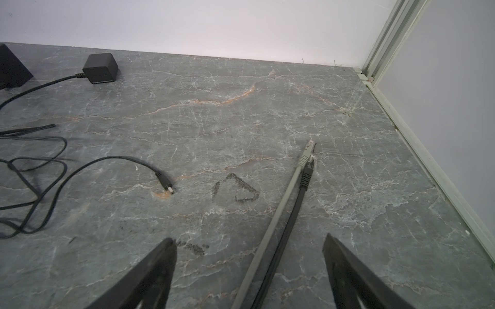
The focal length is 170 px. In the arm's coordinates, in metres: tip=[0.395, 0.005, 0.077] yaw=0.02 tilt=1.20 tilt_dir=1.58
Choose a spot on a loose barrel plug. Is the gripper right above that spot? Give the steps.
Loose barrel plug: pixel (165, 184)
Going straight down, the gripper lands at: (246, 269)
Error right in the image ≈ -0.086 m
Error up in the image ≈ 0.072 m
Image right, in the arm's axes = (cos(yaw), sin(yaw)) = (cos(0.02), sin(0.02)) = (1.000, 0.020)
Image up, in the arm's axes = (-sin(yaw), cos(yaw)) = (-0.020, 1.000)
Move = error right * image right + error up * image up = -0.086 * (1.000, 0.020) + 0.072 * (-0.020, 1.000) = (-0.087, 0.070) m
New position = tip + move = (0.395, 0.005) + (-0.087, 0.070) = (0.308, 0.075) m
Distance to move = sqrt((-0.087)^2 + 0.070^2) = 0.112 m
Lined up (within 0.02 m)? 0.112 >= 0.02, so no
